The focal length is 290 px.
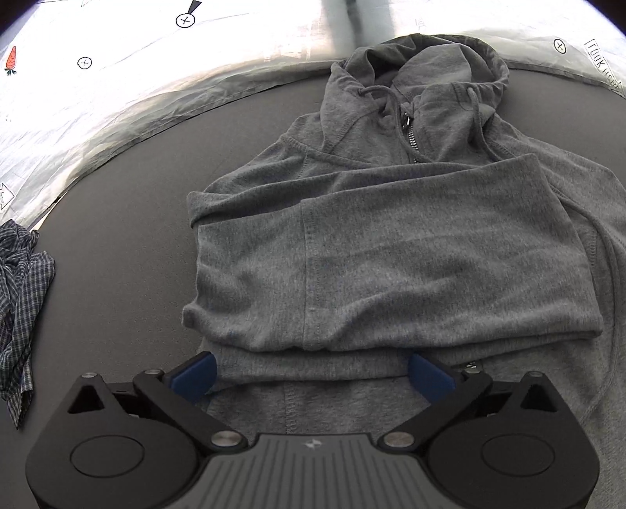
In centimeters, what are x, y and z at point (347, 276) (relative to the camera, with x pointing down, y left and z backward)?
(-0.4, -1.9, -16.5)

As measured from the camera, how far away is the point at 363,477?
0.158 ft

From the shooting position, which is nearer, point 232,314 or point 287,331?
point 287,331

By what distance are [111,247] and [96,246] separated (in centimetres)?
4.1

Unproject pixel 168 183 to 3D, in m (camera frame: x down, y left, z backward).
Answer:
(-0.118, 0.170, -0.298)

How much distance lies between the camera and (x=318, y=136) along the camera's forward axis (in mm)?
222

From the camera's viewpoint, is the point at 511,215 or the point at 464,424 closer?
the point at 464,424

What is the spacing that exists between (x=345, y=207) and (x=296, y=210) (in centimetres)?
3.2

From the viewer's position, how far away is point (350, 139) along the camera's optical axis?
0.699 ft

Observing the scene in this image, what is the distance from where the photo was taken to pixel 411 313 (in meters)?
0.15

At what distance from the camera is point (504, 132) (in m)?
0.19

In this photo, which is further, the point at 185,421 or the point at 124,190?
the point at 124,190

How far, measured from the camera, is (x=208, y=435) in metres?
0.06

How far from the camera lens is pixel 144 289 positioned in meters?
0.23

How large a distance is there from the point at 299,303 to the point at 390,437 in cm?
10.3

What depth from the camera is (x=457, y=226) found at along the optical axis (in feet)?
0.54

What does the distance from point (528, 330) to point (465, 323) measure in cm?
3.7

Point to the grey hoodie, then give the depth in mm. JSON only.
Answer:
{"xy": [391, 251], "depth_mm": 166}
